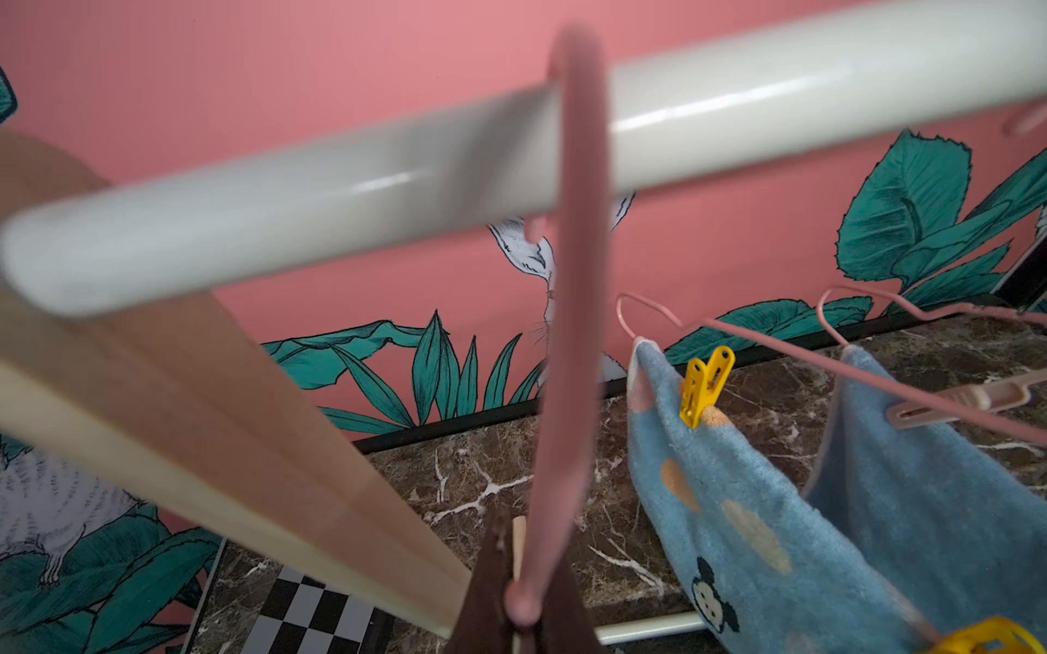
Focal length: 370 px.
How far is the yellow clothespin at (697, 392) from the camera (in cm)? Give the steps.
Real size ≈ 5.0 cm
Edge pixels: (685, 422), (718, 347)
Apparent size = sqrt((718 - 685)^2 + (422 - 347)^2) = 82 px
Depth = focal length * real size / apparent size = 370 * 5.0 / 82 = 22.6 cm
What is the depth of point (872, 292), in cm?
51.8
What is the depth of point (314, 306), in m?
0.416
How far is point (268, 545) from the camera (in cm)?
7.5
